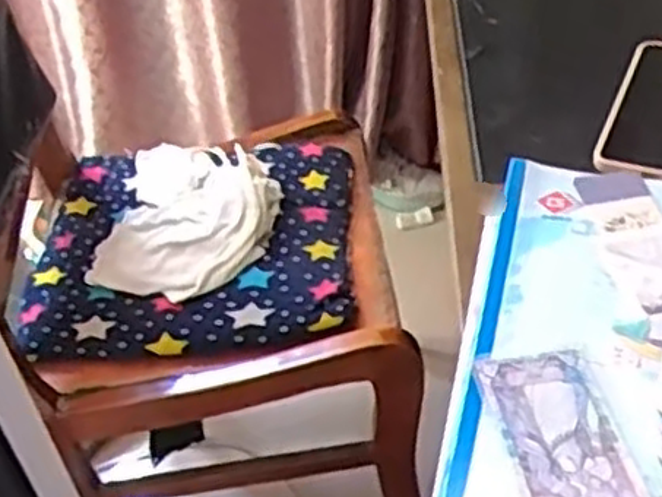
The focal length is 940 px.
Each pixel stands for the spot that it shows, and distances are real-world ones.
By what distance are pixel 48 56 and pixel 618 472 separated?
1694 mm

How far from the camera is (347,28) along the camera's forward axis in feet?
5.640

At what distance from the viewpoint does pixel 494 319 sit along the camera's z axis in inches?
19.32

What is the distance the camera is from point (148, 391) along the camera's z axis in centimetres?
105.4

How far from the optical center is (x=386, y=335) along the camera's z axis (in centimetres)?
102.0

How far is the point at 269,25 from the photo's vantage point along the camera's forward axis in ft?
5.747

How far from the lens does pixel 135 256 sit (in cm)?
113.9

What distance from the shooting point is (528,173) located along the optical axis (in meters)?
0.573

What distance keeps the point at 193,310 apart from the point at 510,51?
19.12 inches

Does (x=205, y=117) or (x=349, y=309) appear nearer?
(x=349, y=309)

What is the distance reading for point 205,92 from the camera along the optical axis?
1858 mm

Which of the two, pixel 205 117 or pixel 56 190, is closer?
pixel 56 190

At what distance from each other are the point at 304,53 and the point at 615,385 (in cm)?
142.1

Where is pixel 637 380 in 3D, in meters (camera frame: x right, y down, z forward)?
(0.149, 0.064, 0.449)

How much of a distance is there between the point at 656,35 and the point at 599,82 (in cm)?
8.5

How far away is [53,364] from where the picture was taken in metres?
1.059

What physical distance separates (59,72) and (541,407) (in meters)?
1.615

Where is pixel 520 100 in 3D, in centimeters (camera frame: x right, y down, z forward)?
(14.6, -11.4, 71.4)

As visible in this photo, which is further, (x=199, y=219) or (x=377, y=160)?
(x=377, y=160)

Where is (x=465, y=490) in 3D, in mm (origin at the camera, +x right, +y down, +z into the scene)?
(59, 106, 409)

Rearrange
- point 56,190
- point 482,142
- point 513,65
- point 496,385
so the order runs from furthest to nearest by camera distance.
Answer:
point 56,190, point 513,65, point 482,142, point 496,385

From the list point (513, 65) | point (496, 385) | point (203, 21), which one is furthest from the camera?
point (203, 21)

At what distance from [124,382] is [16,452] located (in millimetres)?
445
